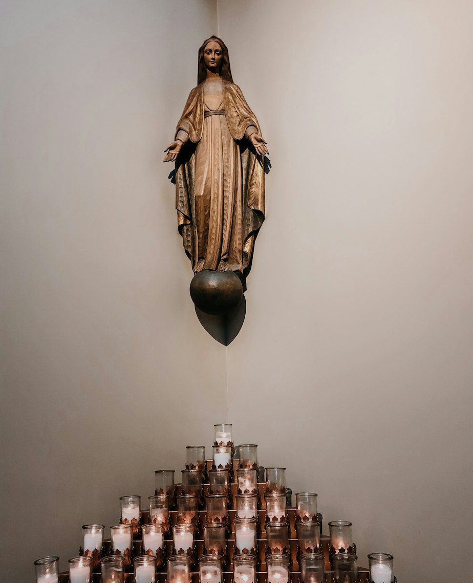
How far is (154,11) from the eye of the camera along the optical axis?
3672 mm

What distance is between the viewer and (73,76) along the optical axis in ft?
10.2

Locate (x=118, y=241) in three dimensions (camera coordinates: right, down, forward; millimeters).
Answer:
(-653, -278, 3217)

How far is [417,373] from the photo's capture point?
2697mm

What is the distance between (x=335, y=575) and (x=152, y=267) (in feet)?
6.49

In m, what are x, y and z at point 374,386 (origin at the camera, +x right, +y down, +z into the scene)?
(0.68, 0.47, 2.87)

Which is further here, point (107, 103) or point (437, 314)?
point (107, 103)

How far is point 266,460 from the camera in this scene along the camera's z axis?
10.9ft

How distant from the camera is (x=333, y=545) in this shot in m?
2.23

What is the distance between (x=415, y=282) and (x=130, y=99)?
6.42 feet

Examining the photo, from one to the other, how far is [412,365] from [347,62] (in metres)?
1.69

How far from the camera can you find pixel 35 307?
2760 millimetres

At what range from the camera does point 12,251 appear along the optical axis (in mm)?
2699

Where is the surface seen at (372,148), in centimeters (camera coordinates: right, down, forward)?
(71, -74, 302)

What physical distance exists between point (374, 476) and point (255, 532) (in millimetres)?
843

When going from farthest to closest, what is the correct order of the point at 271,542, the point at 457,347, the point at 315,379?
the point at 315,379 → the point at 457,347 → the point at 271,542

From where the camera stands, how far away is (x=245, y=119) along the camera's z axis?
3.47 metres

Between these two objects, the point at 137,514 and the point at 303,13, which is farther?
the point at 303,13

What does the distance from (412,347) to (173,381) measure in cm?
138

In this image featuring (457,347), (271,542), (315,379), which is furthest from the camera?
(315,379)

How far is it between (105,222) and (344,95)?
1482 mm

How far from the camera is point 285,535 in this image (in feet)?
7.11
